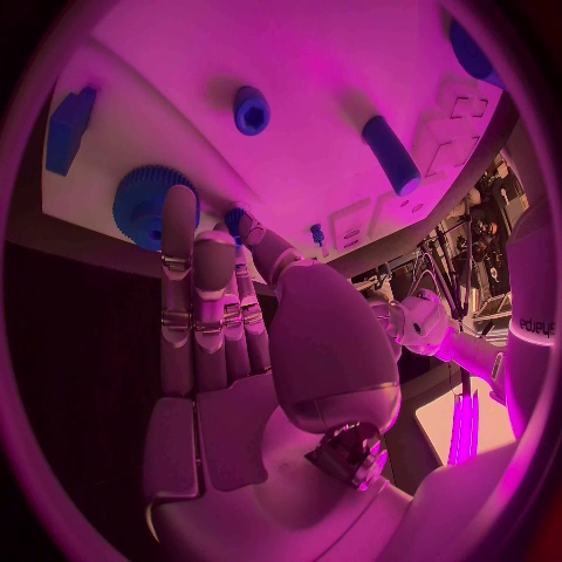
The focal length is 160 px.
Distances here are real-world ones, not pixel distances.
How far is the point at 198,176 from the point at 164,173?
2.1 centimetres

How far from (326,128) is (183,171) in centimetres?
8.2

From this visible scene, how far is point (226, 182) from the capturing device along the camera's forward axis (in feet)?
0.31

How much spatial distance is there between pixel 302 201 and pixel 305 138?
0.216 feet

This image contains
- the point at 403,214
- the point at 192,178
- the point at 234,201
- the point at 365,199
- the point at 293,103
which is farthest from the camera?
the point at 403,214

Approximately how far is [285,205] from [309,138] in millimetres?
52

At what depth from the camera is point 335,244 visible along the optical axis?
0.779 feet

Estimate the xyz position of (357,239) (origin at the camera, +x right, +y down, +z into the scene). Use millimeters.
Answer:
(131, -53, 234)

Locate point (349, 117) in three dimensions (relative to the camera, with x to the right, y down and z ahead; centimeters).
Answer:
(3.8, -6.7, 6.0)

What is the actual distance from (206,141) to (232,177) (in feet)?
0.09

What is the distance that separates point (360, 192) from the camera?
0.457 ft

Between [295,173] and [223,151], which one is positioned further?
[295,173]

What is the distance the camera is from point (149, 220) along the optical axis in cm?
7.1

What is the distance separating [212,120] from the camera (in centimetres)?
4.9

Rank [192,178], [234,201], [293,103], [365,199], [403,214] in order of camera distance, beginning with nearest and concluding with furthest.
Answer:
[293,103] < [192,178] < [234,201] < [365,199] < [403,214]

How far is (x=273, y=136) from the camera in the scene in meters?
0.07

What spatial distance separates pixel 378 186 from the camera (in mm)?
135

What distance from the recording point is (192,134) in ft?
0.19

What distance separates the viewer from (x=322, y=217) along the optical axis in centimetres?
16.7

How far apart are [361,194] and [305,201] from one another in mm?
65

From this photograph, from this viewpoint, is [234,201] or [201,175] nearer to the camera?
[201,175]

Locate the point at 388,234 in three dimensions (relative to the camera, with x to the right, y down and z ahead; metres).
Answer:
(0.222, -0.073, 0.265)
